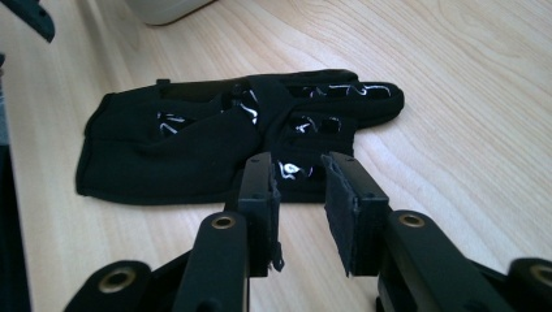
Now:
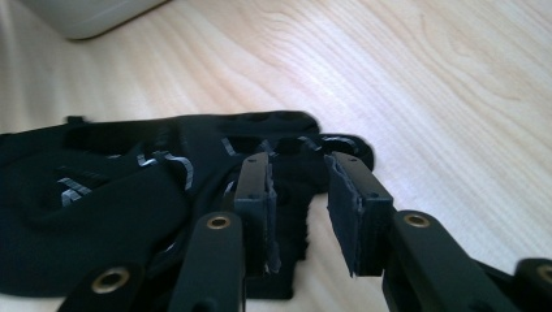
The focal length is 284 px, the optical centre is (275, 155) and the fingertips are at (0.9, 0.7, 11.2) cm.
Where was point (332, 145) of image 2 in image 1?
[370, 90]
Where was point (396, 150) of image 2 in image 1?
[419, 96]
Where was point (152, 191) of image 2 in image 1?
[232, 127]
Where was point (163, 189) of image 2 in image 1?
[240, 125]
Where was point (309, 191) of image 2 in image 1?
[353, 126]
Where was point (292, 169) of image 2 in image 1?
[341, 107]
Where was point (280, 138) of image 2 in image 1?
[329, 86]
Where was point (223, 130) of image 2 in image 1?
[284, 83]
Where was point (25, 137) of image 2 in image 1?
[127, 94]
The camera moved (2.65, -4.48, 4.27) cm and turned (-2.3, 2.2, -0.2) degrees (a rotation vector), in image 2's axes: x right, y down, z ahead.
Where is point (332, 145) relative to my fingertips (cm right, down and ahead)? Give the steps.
Same point in image 1: (370, 90)
Lens distortion: small
Corrected for the turn = (370, 90) rotated by (2.3, -2.2, 0.2) degrees = (359, 79)
Parallax in y = 79 - 145 = -66 px
Pixels from centre = 79 - 155 = -76 px
Depth = (focal length * move down - pixels from centre * move ahead) / parallax = (284 * (-4.48) - (-76) * 4.27) / (-66) = (-1272.32 - (-324.52)) / (-66) = -947.8 / (-66) = 14.4 cm
Right of the camera = (x - centre x) * depth / focal length = (332 - 275) * 14.4 / 284 = 2.9 cm
Down from the camera = (y - centre y) * depth / focal length = (145 - 155) * 14.4 / 284 = -0.5 cm
From the fingertips = (right, down, depth) - fingertips = (2.9, -0.5, 14.4) - (0.9, 0.7, 11.2) = (2.0, -1.2, 3.2) cm
Between the fingers? no
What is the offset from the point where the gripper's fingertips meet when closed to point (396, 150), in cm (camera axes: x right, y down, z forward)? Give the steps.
Same point in image 1: (419, 96)
Lens distortion: small
Corrected for the turn = (419, 96) rotated by (2.3, -2.2, 0.2) degrees = (407, 86)
Parallax in y = 86 - 150 = -64 px
Pixels from centre = 86 - 155 = -69 px
Depth = (focal length * move down - pixels from centre * move ahead) / parallax = (284 * (-4.48) - (-69) * 4.27) / (-64) = (-1272.32 - (-294.63)) / (-64) = -977.69 / (-64) = 15.3 cm
Right of the camera = (x - centre x) * depth / focal length = (396 - 275) * 15.3 / 284 = 6.5 cm
Down from the camera = (y - centre y) * depth / focal length = (150 - 155) * 15.3 / 284 = -0.3 cm
From the fingertips = (right, down, depth) - fingertips = (6.5, -0.3, 15.3) - (0.9, 0.7, 11.2) = (5.6, -1.0, 4.1) cm
Between the fingers? no
